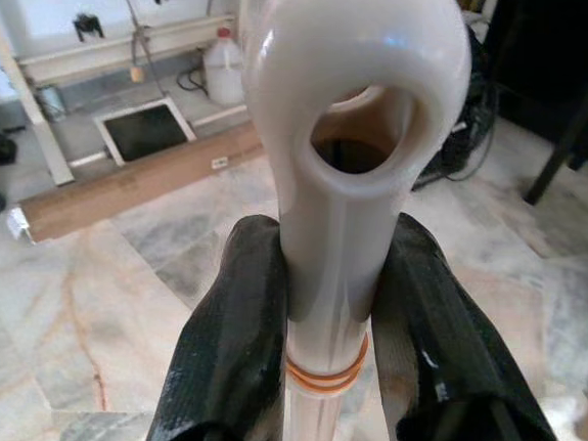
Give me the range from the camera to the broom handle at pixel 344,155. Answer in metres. 0.069 metres.
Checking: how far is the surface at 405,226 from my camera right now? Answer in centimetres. 8.6 centimetres.
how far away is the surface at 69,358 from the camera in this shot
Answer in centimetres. 83.7 centimetres.
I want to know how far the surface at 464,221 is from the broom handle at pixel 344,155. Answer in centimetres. 116.2 centimetres.
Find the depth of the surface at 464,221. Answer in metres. 1.135 metres.
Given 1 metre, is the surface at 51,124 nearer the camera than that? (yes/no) No.
